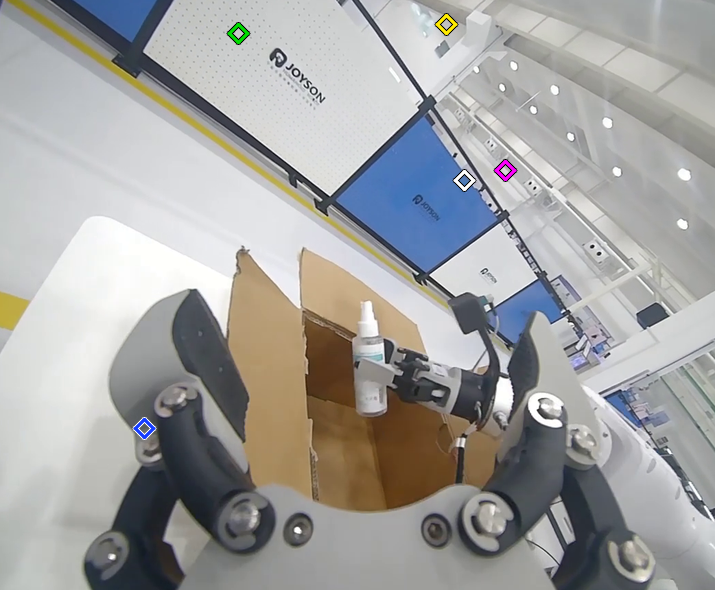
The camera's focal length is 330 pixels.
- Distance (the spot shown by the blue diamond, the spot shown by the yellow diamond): 26.2 feet
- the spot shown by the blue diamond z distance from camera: 0.3 feet
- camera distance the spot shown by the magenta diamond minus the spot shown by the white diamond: 11.7 feet
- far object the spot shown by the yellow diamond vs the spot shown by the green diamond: the spot shown by the yellow diamond
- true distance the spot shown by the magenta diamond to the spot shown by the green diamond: 19.2 feet
